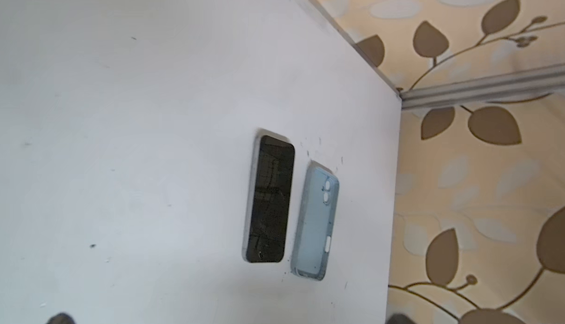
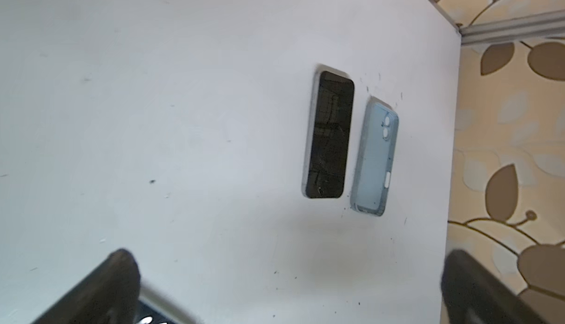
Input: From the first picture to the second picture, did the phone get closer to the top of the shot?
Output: Yes.
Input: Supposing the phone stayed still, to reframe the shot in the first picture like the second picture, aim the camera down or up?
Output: Down.
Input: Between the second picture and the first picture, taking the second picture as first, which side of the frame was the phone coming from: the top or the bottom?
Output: The top.
